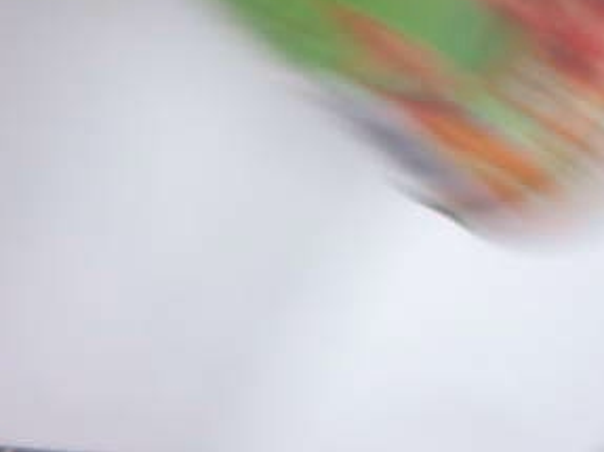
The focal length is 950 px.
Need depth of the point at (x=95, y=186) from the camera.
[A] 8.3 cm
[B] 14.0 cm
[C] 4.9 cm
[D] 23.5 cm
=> D
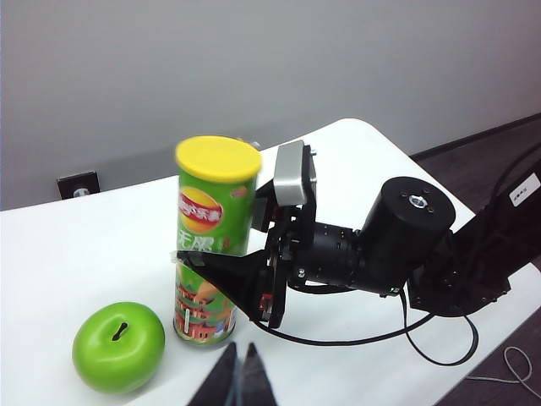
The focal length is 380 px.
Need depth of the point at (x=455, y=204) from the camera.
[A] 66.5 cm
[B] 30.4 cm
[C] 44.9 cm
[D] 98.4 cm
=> A
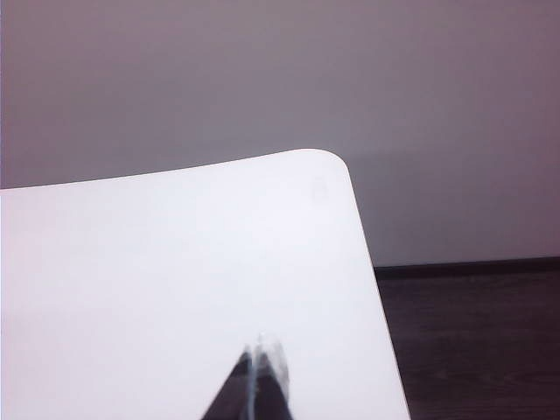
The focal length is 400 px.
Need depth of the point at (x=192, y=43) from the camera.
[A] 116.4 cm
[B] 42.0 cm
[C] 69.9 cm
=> C
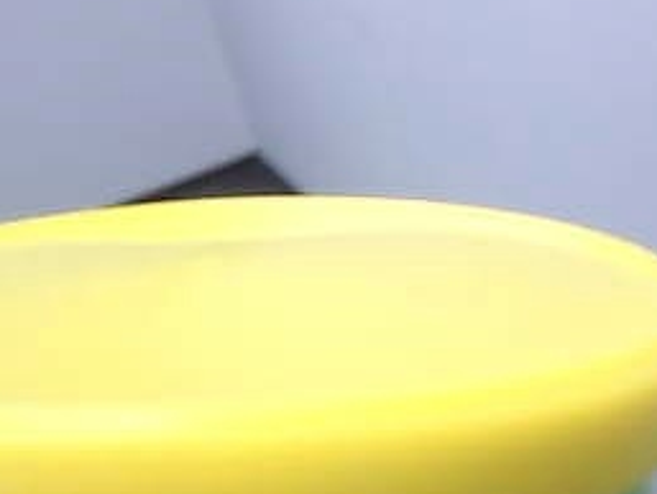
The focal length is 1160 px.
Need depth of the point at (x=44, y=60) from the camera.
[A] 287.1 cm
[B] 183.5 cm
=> A
